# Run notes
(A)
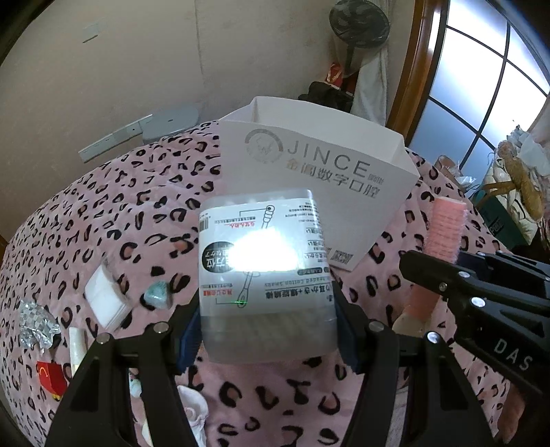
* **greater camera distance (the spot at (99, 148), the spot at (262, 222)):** the spot at (99, 148)
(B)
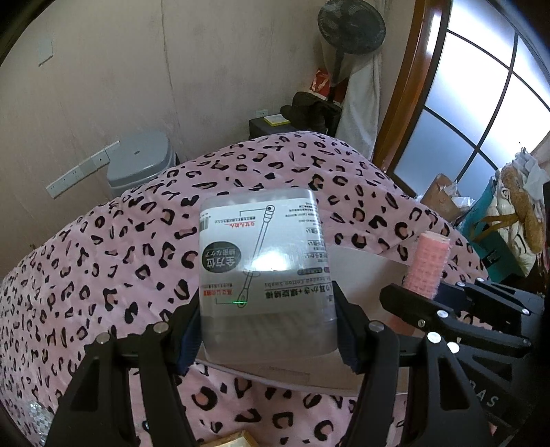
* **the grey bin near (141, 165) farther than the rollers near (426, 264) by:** 527 millimetres
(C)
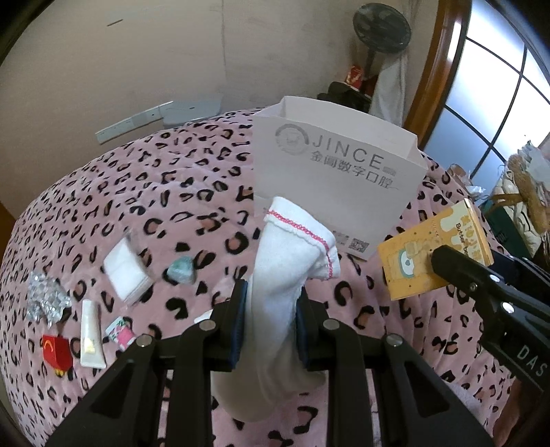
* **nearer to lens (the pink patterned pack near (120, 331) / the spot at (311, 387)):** the spot at (311, 387)
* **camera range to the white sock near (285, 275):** 89 millimetres
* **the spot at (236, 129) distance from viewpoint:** 498 millimetres
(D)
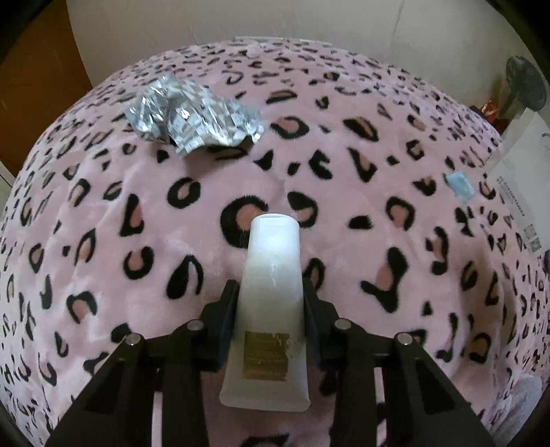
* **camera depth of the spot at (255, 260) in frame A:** 87 millimetres
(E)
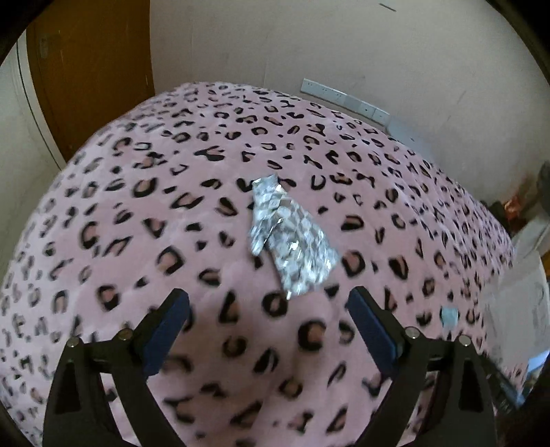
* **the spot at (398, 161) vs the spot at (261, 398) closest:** the spot at (261, 398)
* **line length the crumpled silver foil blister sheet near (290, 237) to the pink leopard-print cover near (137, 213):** 188 millimetres
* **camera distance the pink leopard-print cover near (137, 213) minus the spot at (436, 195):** -154 millimetres
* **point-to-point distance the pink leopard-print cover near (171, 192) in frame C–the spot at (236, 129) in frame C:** 255 millimetres
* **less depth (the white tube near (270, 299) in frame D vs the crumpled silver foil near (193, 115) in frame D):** the white tube
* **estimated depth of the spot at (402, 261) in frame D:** 126 millimetres
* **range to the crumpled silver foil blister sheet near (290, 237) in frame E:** 210 millimetres
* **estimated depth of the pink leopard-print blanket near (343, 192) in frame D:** 151 millimetres
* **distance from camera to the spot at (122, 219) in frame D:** 135 millimetres
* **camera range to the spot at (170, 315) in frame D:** 112 millimetres
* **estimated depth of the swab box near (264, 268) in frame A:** 85 millimetres
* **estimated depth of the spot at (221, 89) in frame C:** 994 millimetres
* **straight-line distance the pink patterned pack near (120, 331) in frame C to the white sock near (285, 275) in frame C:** 281 millimetres
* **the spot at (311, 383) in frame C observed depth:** 84 millimetres
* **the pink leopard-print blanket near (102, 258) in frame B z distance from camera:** 317 millimetres
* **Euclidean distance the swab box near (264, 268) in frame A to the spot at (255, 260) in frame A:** 5 millimetres
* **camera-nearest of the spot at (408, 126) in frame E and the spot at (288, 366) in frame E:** the spot at (288, 366) in frame E
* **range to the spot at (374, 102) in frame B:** 907 millimetres
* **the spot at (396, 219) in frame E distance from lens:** 294 millimetres
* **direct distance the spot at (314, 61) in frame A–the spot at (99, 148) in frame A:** 1440 millimetres
